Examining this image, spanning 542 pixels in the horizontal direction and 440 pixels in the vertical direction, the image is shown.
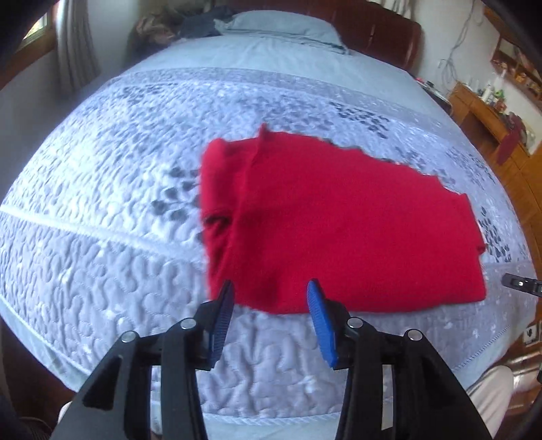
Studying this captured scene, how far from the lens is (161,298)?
164mm

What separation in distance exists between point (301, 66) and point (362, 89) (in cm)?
25.3

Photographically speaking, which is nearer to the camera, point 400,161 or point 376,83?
point 400,161

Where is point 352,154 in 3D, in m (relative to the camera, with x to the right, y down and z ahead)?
(0.142, -0.133, 0.327)

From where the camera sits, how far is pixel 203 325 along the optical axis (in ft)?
0.24

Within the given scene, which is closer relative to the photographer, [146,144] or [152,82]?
[146,144]

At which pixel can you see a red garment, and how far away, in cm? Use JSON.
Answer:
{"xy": [338, 223], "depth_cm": 23.3}

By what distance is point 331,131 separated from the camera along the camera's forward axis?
0.39m

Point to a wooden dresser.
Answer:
(501, 128)

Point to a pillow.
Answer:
(281, 23)

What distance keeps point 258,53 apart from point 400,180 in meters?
0.81

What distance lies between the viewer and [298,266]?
0.20 m

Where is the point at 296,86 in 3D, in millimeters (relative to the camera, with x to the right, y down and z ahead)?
(77, -421, 498)

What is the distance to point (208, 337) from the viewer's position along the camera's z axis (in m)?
0.07

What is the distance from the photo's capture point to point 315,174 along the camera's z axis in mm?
278

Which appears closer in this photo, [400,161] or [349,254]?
[349,254]

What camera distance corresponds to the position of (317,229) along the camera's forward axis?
0.23 m

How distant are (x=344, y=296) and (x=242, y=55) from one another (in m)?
0.91

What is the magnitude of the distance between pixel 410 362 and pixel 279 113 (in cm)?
45.4

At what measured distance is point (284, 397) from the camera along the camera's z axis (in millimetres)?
140

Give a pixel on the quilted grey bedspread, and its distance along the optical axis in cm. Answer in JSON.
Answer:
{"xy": [118, 202], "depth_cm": 20.6}
